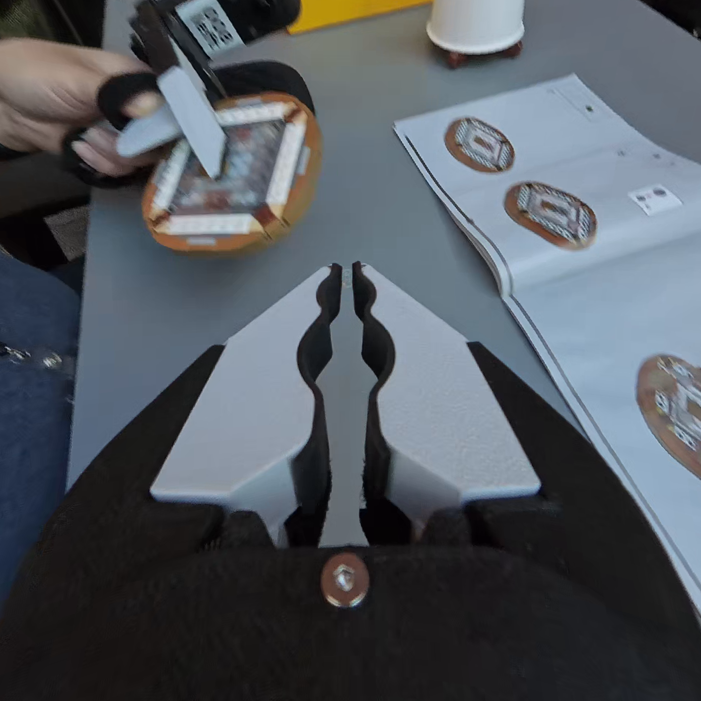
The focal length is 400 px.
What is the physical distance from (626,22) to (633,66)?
0.082 meters

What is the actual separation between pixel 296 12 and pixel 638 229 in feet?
0.899

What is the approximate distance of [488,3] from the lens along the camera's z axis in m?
0.306

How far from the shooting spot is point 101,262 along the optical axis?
0.289 meters

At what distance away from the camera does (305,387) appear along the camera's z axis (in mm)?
85

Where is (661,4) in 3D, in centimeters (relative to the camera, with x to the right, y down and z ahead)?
(33.0, -37.0, 37.8)

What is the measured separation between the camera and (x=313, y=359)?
10.1 cm

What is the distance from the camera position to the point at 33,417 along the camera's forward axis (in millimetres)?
232

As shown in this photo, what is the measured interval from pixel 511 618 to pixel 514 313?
0.715ft

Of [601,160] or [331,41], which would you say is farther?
[331,41]

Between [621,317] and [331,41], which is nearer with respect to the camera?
[621,317]

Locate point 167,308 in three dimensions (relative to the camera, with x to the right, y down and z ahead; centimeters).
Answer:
(-12.4, -3.2, 26.9)

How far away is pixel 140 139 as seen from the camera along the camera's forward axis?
0.208m

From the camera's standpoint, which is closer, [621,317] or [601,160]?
[621,317]

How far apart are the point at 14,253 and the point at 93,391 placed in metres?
0.333

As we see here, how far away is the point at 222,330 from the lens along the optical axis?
0.848 feet

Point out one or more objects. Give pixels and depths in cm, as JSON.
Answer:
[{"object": "instruction booklet", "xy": [624, 289], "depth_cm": 24.6}, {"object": "round brown lego model", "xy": [232, 180], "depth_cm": 19.2}, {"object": "desk", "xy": [366, 113], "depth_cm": 33.8}]

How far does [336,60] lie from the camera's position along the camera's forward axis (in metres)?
0.377
